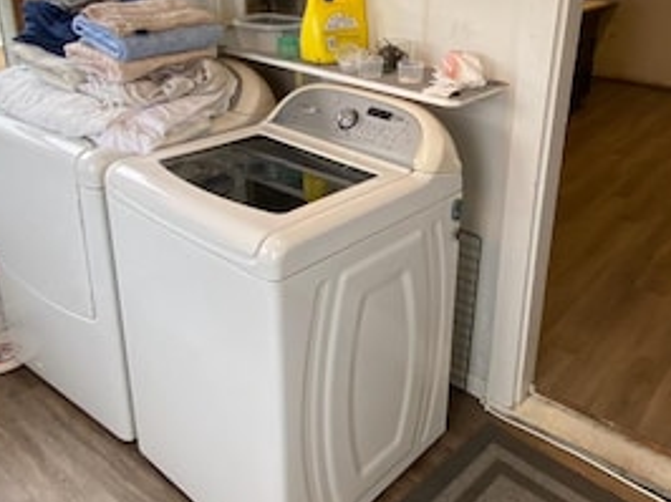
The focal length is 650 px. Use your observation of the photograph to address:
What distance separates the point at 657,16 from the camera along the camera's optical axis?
5.31 metres

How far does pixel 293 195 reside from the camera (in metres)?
1.54

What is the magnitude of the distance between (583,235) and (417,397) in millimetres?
1727

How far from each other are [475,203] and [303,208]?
0.75 m

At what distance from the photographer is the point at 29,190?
197cm

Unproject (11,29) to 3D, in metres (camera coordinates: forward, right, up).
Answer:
(2.43, -1.17, 0.83)

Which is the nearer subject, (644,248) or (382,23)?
(382,23)

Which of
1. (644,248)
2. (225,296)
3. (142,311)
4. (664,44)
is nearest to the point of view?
(225,296)

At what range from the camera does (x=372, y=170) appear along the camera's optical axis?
1.65m

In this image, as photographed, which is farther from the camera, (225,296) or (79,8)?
(79,8)

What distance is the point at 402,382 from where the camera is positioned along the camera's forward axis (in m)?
1.78

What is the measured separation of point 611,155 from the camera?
13.4 feet

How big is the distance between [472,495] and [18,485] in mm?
1278

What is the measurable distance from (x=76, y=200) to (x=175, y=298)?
1.42 feet

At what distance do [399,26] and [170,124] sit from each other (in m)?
0.76

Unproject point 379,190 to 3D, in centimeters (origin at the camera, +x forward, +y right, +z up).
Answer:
(152, 11, 15)

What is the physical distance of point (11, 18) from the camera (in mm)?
2402

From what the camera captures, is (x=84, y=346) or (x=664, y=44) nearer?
(x=84, y=346)

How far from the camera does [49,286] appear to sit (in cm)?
209

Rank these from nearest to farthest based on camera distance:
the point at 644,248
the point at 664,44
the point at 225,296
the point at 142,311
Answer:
1. the point at 225,296
2. the point at 142,311
3. the point at 644,248
4. the point at 664,44

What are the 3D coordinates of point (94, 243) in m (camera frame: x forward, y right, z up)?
(1.80, -0.62, 0.04)

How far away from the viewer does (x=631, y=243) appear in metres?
3.09

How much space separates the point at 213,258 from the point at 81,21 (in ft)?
3.09
